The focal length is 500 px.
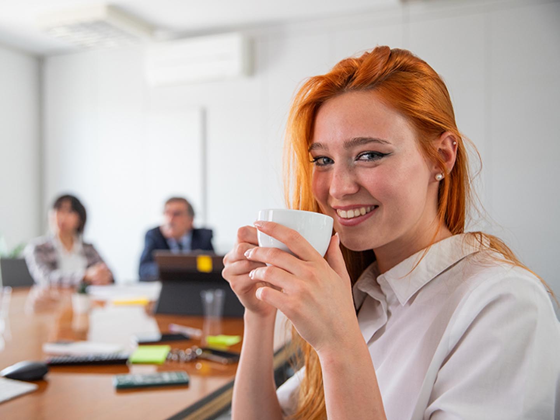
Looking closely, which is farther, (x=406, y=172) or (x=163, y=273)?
(x=163, y=273)

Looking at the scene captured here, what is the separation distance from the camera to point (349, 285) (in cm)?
80

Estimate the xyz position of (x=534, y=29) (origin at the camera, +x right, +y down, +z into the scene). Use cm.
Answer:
(142, -100, 280)

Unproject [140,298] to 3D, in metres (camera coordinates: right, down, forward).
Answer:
(-0.71, 0.45, 2.56)

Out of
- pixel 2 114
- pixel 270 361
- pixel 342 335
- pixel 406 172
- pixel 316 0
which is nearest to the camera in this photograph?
pixel 342 335

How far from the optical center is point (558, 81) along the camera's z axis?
5.42 feet

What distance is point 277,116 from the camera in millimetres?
4414

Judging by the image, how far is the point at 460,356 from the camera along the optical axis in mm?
817

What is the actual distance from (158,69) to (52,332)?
360 centimetres

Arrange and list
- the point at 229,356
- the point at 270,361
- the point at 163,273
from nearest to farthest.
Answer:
the point at 270,361, the point at 229,356, the point at 163,273

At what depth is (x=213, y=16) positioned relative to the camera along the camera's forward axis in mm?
4555

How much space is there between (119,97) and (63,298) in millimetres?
3124

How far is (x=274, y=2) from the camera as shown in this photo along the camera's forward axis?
4.20m

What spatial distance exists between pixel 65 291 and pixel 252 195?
2.12m

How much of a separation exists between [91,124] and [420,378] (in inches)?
208

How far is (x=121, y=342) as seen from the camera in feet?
5.65

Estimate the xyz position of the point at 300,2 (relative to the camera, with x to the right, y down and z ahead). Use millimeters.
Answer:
(169, -1722, 4176)

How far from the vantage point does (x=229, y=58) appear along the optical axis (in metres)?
4.64

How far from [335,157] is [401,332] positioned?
362 mm

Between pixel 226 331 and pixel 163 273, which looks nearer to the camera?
pixel 226 331

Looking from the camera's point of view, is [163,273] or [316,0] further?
[316,0]

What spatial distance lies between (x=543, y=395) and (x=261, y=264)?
511 millimetres

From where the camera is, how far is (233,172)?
480 centimetres
